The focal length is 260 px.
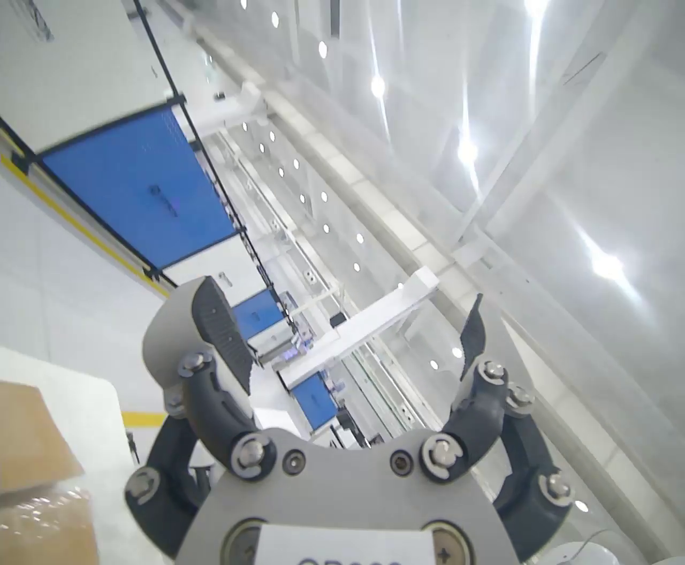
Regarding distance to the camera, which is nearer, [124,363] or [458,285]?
[124,363]

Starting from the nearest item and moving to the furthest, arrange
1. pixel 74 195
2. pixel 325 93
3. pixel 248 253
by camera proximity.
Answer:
pixel 74 195
pixel 248 253
pixel 325 93

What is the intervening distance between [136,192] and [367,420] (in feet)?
24.09

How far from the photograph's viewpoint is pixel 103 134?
63.52 inches

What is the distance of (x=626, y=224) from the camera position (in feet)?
11.00

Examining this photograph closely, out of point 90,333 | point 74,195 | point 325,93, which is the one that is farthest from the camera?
point 325,93

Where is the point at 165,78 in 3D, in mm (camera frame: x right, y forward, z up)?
(-1231, 1595, 1360)

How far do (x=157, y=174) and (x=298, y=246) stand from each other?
6.28m

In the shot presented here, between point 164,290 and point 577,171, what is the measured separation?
5.85 m

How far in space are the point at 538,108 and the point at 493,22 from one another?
1558 mm

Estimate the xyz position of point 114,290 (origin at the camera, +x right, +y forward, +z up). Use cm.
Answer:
(-182.1, 190.1, -6.4)

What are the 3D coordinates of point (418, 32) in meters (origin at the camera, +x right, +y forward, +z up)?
(1.335, 4.678, 4.860)

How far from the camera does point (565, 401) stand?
16.860 ft

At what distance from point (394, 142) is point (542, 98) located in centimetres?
335.2

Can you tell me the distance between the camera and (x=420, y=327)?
760.8cm

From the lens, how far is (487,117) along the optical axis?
456.2 cm

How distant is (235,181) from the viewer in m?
8.48

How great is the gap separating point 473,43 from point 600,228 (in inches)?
146.97

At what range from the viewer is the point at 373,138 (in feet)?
21.63

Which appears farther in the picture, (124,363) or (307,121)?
(307,121)

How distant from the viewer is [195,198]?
2324 millimetres

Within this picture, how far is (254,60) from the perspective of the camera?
783.9cm
